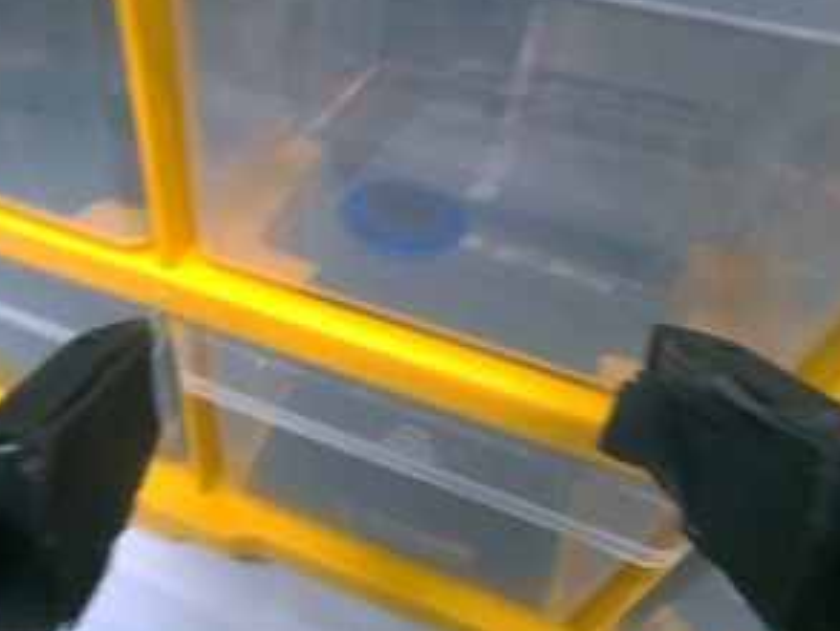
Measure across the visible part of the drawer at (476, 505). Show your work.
Physical span ≈ 10.7 cm
Edges: (218, 411), (627, 561)
Apparent span = √((627 − 218)² + (561 − 411)²) = 436 px
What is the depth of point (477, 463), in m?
0.129
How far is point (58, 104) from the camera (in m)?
0.121
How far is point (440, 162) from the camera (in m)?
0.101
